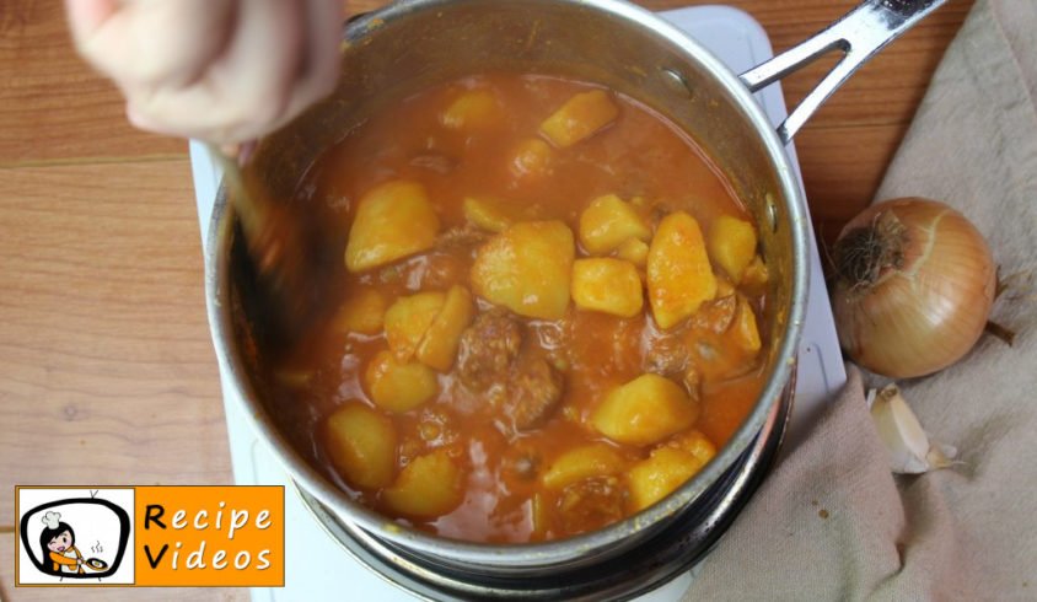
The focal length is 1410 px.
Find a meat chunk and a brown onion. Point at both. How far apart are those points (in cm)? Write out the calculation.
Meat chunk: at (488, 350), depth ≈ 54.3 cm
Brown onion: at (911, 286), depth ≈ 58.3 cm
Difference across the image ≈ 17.6 cm
Depth difference = 58.3 - 54.3 = 4.0 cm
Distance = √(difference across the image² + depth difference²) = √(17.6² + 4.0²) = 18.0 cm
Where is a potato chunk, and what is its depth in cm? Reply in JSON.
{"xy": [678, 270], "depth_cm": 54.5}
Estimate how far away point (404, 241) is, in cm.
55.8
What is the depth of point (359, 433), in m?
0.536
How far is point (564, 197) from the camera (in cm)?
57.7
